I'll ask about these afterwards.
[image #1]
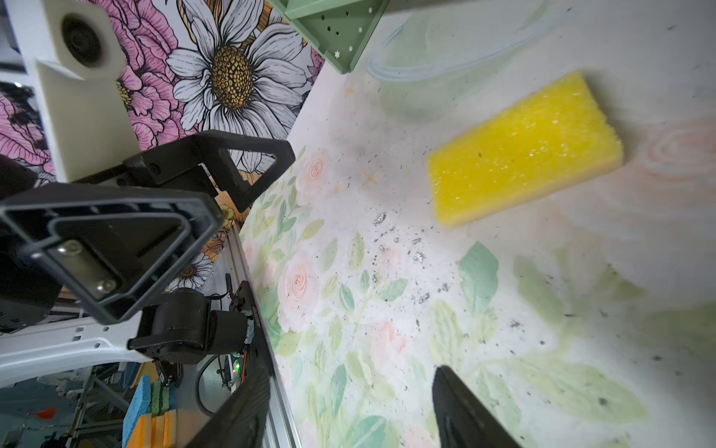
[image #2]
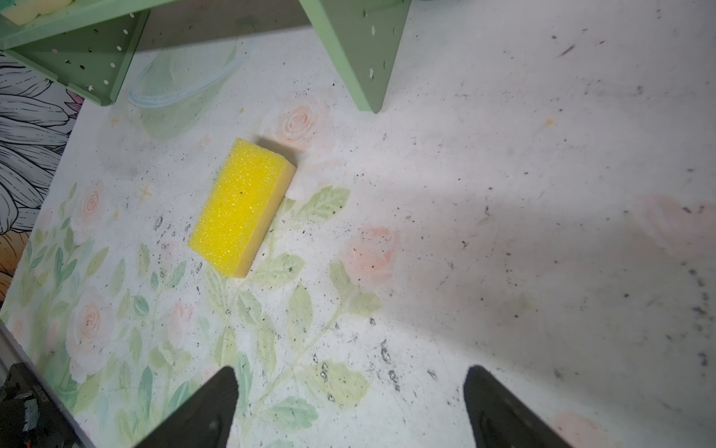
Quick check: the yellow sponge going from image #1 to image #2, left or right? Left
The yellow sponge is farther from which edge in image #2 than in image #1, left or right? Right
